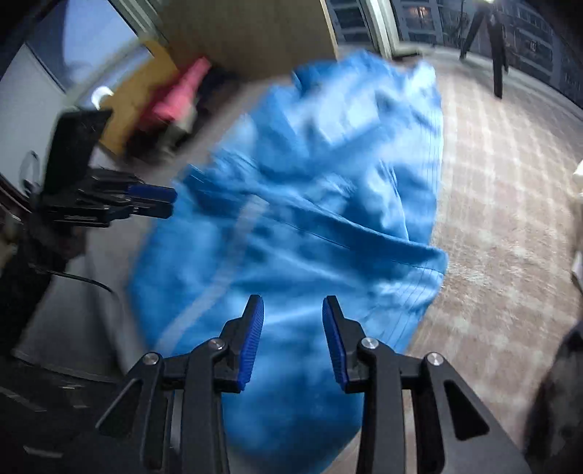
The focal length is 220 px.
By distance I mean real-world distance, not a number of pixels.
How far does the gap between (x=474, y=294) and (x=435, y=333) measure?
0.042 meters

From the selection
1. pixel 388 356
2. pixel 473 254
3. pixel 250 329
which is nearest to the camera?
pixel 388 356

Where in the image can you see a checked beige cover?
[509, 189]

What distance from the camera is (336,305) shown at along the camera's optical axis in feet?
0.339

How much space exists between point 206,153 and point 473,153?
0.390 metres

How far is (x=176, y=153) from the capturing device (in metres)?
0.416

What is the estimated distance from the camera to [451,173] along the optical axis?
16.6cm

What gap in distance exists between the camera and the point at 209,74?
1.291 ft

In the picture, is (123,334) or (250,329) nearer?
(250,329)

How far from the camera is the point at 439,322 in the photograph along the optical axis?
0.403ft

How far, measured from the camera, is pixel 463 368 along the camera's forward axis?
9.9cm

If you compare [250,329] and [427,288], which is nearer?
[250,329]

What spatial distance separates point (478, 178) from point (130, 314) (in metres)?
0.448

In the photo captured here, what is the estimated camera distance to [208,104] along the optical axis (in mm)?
396

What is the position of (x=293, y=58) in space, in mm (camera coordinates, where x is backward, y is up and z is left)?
(-352, 385, -5)

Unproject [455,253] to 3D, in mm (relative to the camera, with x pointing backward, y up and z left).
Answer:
(-138, -9, -125)

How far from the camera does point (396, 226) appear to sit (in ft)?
0.491

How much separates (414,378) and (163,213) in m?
0.224
